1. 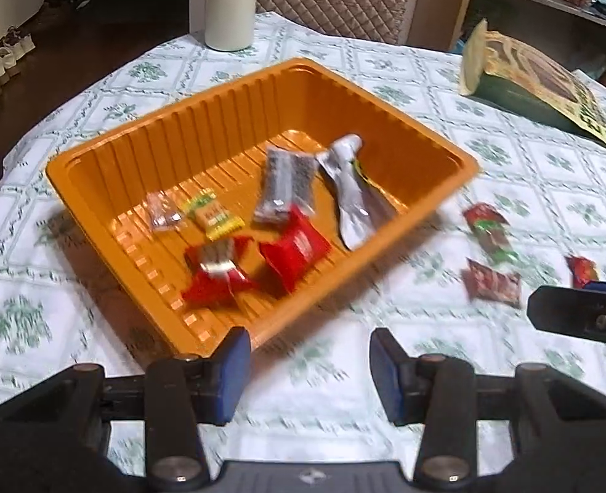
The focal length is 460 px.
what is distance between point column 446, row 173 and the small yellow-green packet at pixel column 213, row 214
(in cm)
19.1 centimetres
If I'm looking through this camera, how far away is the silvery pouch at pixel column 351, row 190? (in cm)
37.3 centimetres
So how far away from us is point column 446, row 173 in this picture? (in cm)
36.4 centimetres
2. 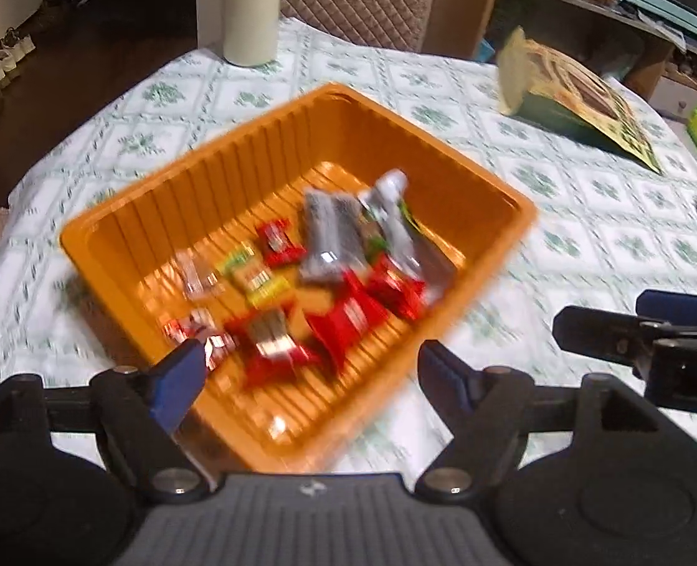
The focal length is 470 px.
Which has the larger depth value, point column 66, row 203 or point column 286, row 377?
point column 66, row 203
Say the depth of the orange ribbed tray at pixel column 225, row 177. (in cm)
33.3 centimetres
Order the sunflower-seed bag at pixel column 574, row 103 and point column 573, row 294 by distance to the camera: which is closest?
point column 573, row 294
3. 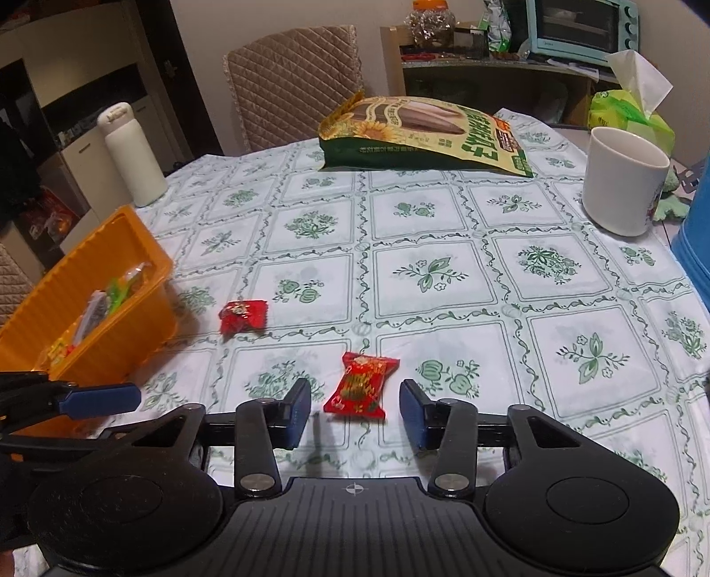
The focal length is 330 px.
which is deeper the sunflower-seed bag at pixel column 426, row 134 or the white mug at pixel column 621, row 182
the sunflower-seed bag
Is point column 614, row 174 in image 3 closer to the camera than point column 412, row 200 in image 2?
yes
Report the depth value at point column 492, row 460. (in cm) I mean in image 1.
25.4 centimetres
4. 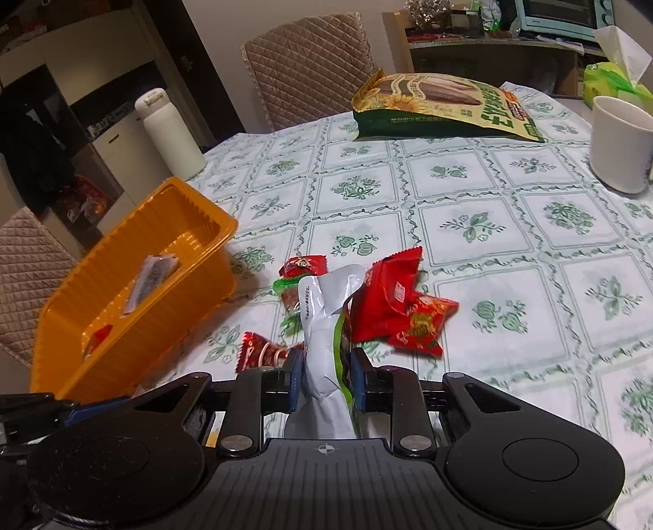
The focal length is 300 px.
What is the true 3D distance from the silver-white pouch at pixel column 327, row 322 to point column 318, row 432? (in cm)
5.1 centimetres
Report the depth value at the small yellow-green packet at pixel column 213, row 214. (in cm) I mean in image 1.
35.1 centimetres
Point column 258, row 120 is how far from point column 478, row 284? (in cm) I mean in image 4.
135.6 centimetres
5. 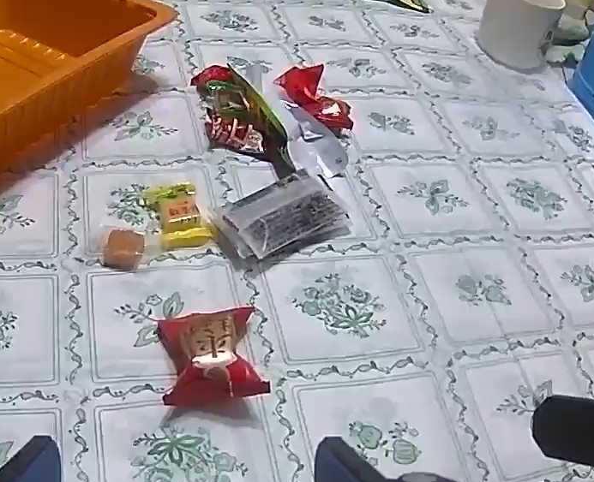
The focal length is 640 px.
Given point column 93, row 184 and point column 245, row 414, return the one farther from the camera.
point column 93, row 184
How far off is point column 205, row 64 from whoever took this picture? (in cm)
52.6 centimetres
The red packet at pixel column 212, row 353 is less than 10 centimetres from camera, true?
no
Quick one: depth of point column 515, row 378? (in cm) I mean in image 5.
35.7 centimetres
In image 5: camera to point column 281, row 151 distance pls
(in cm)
43.4 centimetres
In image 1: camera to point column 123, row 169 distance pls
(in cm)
34.2 centimetres
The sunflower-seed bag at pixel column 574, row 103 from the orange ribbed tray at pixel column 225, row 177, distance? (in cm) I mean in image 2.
43.6 centimetres
